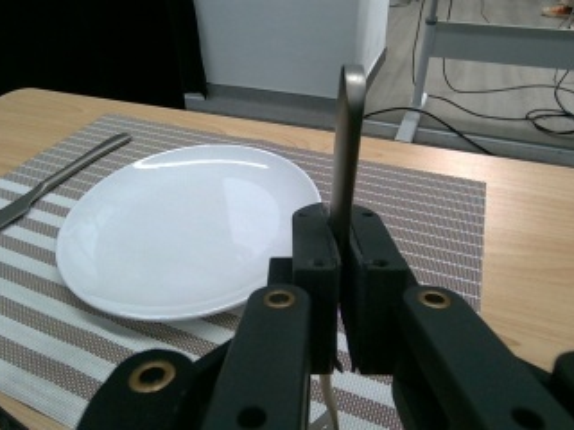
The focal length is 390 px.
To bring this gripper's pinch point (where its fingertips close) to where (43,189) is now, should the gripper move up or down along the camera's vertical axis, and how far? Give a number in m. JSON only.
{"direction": "up", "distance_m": 0.031}

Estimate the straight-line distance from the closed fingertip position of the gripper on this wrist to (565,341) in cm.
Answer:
20.4

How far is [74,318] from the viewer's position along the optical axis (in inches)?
10.19

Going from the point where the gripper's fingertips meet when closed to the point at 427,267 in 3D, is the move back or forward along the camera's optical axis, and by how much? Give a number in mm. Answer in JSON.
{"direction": "forward", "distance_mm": 162}

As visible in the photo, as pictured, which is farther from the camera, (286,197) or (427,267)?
(286,197)

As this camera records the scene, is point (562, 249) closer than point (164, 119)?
Yes

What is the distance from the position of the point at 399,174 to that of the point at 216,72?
175.4 cm

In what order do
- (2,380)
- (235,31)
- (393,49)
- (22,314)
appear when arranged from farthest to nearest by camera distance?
(393,49)
(235,31)
(22,314)
(2,380)

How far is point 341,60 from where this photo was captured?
1.645 metres

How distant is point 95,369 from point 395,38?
2808 millimetres

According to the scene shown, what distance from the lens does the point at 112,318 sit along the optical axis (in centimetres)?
25.7

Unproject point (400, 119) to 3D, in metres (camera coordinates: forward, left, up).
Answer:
(1.728, -0.510, 0.430)

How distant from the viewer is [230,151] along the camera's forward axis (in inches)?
14.83

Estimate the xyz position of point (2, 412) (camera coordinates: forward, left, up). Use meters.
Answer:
(0.165, 0.118, -0.083)

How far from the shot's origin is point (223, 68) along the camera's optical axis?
1.892 meters

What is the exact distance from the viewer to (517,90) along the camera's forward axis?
6.286ft

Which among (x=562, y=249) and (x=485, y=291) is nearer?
(x=485, y=291)

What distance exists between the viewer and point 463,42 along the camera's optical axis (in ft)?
5.036

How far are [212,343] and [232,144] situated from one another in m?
0.239

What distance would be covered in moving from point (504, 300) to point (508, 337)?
0.095 feet

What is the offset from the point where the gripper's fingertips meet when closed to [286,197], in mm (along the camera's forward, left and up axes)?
(220, 13, 21)

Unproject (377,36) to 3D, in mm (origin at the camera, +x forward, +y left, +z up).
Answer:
(1966, -463, 910)

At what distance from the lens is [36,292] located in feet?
0.908

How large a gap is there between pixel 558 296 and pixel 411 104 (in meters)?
1.628

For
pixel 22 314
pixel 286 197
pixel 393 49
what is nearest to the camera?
pixel 22 314

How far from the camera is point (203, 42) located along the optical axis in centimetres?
184.9

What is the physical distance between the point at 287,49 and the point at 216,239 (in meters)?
1.588
